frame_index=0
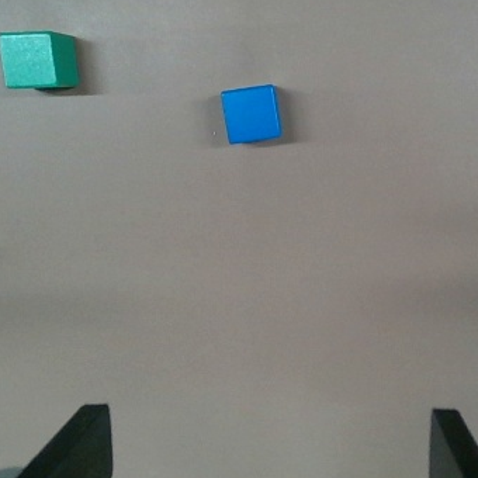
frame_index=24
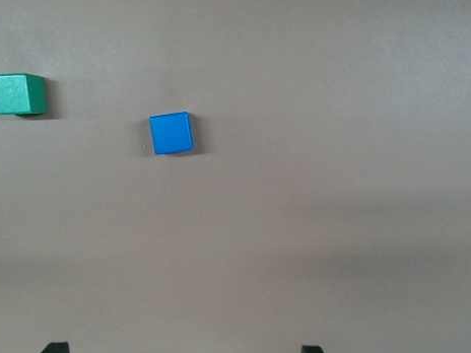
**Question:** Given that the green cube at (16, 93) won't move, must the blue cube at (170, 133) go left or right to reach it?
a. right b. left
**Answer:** b

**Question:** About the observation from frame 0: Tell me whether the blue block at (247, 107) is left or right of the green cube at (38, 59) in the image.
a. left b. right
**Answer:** b

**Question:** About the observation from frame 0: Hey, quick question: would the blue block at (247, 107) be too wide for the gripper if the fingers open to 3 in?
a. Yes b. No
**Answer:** b

